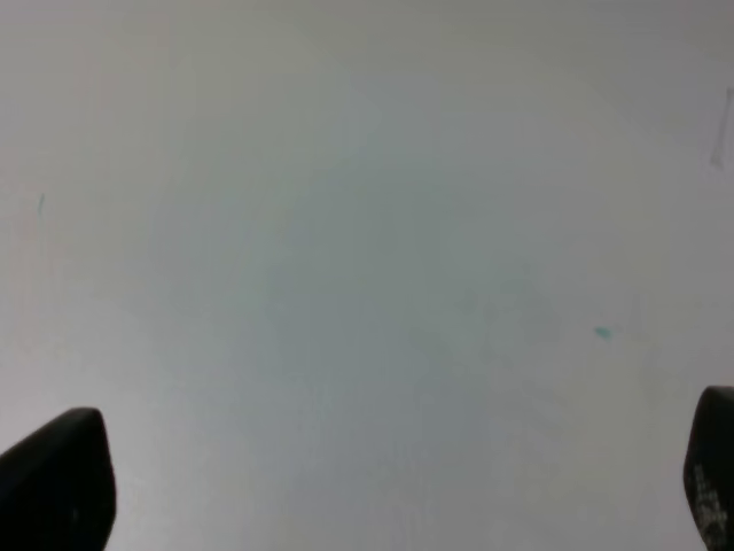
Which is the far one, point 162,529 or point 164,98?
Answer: Point 164,98.
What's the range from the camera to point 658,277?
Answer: Roughly 43.8 cm.
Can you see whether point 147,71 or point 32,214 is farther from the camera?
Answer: Point 147,71.
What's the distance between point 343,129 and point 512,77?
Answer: Roughly 13.7 cm.
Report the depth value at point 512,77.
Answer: Roughly 51.5 cm.
